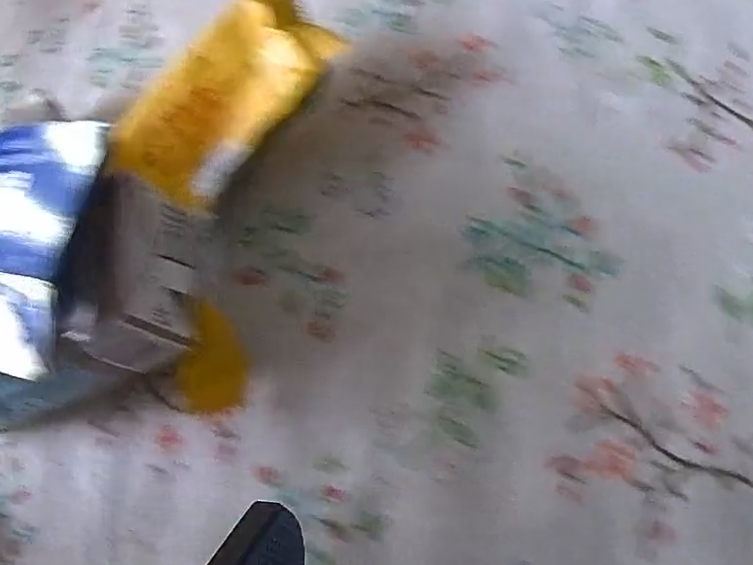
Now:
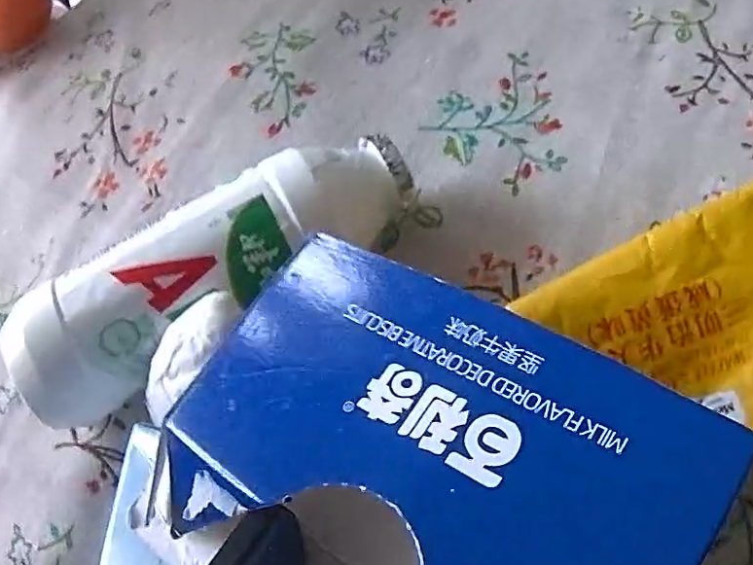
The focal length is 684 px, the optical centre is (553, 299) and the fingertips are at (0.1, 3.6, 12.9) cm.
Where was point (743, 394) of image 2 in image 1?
[233, 135]
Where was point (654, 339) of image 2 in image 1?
[179, 128]
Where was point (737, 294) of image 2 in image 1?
[223, 79]
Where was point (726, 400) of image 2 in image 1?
[224, 143]
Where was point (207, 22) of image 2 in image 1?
out of view
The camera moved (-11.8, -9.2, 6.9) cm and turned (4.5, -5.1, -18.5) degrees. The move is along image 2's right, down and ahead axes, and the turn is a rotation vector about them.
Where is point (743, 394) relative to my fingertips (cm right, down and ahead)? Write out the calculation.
In image 1: (233, 135)
Lens distortion: too large to triangulate
Depth by eye ≈ 15.4 cm
Right of the camera = (x − centre x) × depth / focal length = (743 − 553) × 15.4 / 684 = 4.3 cm
Down from the camera = (y − centre y) × depth / focal length = (394 − 299) × 15.4 / 684 = 2.1 cm
Offset = (right, down, depth) − fingertips = (4.3, 2.1, 15.4) − (0.1, 3.6, 12.9) = (4.2, -1.5, 2.5) cm
Would closing now pinch that exact spot? no
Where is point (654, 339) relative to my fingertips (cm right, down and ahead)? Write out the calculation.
In image 1: (179, 128)
Lens distortion: too large to triangulate
Depth by eye ≈ 15.5 cm
Right of the camera = (x − centre x) × depth / focal length = (654 − 553) × 15.5 / 684 = 2.3 cm
Down from the camera = (y − centre y) × depth / focal length = (339 − 299) × 15.5 / 684 = 0.9 cm
Offset = (right, down, depth) − fingertips = (2.3, 0.9, 15.5) − (0.1, 3.6, 12.9) = (2.2, -2.7, 2.6) cm
Would closing now pinch that exact spot? no
